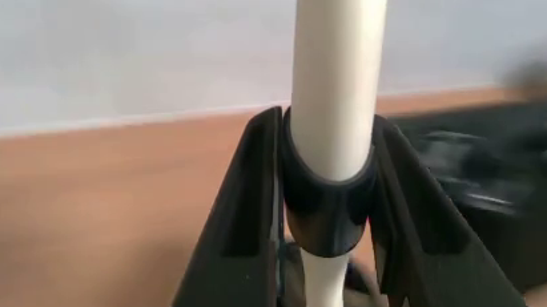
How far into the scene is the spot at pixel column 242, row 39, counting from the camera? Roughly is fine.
Around 29in
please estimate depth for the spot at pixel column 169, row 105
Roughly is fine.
Around 30in
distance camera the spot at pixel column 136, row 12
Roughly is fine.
Around 25in
